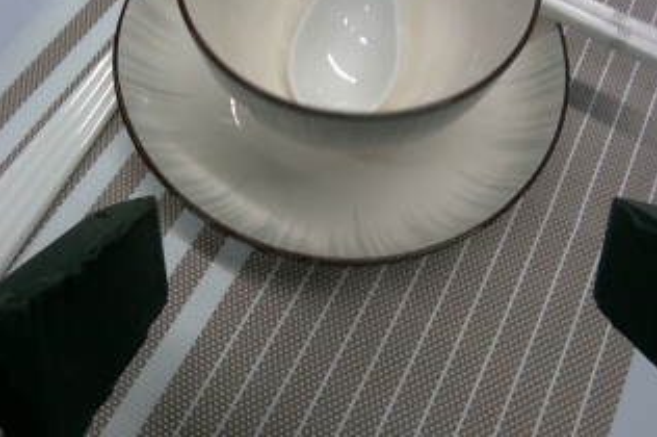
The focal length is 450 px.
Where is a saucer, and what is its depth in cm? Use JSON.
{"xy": [335, 209], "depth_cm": 18.1}
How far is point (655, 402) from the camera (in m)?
0.172
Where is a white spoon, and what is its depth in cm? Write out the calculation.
Position in the image: (346, 40)
Endpoints: (300, 24), (398, 24)
Size in pixels = 398 - 300 = 98 px
True size ≈ 3.8 cm
Distance from the camera = focal length × true size / size in pixels = 450 × 3.8 / 98 = 17.4 cm
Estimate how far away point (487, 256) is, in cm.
18.7
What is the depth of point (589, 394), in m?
0.171
